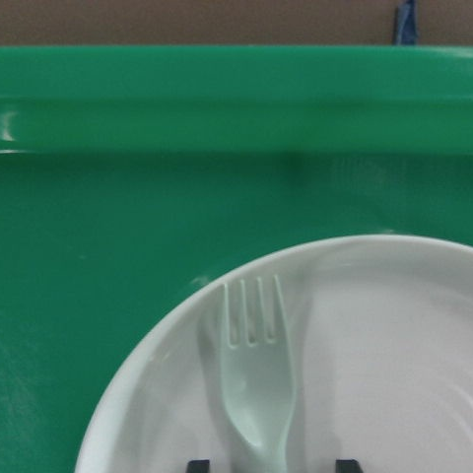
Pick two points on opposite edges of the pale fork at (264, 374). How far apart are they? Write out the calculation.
True size ≈ 2.4 cm
Opposite edges: (218, 378), (292, 372)
Size in pixels = √((292 - 218)² + (378 - 372)²) = 74 px
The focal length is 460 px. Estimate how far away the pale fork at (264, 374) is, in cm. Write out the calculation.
Depth = focal length × true size / size in pixels = 460 × 2.4 / 74 = 14.9 cm
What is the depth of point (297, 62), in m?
0.122
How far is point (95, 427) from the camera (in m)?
0.141
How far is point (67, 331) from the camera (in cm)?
15.6
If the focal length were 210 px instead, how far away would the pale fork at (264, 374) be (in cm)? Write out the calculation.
Depth = focal length × true size / size in pixels = 210 × 2.4 / 74 = 6.8 cm
